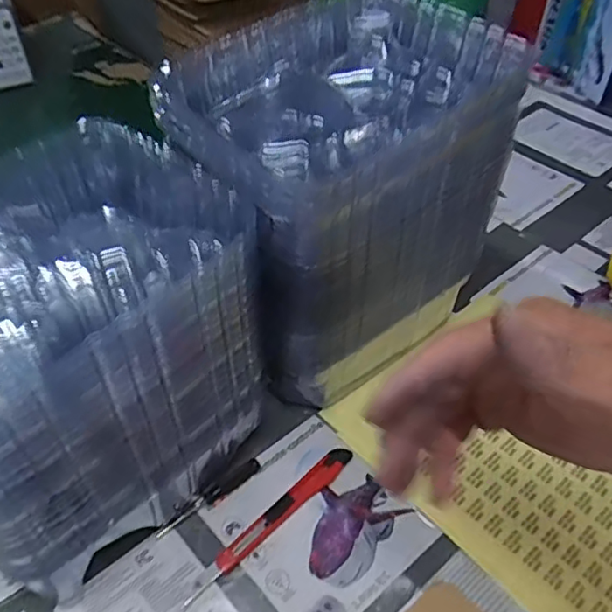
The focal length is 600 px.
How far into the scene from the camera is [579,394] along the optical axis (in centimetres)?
22.7

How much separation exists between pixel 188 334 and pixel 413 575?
0.222 metres

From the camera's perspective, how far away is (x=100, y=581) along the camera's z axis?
37.8 cm

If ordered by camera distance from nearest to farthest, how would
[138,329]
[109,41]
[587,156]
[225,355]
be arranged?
[138,329] < [225,355] < [587,156] < [109,41]

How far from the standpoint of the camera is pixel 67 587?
0.373m

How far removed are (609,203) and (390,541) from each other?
46.7 cm

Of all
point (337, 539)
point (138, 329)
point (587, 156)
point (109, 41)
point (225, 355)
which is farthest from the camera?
point (109, 41)

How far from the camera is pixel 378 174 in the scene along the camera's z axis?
0.327m

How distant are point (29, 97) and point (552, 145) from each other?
0.741 m

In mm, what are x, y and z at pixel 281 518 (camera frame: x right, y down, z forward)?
(-18, 149, 411)

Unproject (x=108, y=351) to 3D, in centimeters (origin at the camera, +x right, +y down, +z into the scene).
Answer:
(-8.9, 2.0, 26.5)

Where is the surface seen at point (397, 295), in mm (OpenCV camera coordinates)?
(64, -7, 434)

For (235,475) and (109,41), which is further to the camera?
(109,41)

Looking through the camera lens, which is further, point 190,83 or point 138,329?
point 190,83

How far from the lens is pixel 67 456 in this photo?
11.12 inches

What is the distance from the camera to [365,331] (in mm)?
435

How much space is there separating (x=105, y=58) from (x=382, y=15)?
0.621 meters

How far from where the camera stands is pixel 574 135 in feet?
2.508

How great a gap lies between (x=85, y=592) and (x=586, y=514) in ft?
1.115

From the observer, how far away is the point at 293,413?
480 millimetres

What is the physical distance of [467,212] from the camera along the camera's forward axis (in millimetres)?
433

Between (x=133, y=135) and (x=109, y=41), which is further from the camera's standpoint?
(x=109, y=41)

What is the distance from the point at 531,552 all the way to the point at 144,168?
1.163 feet
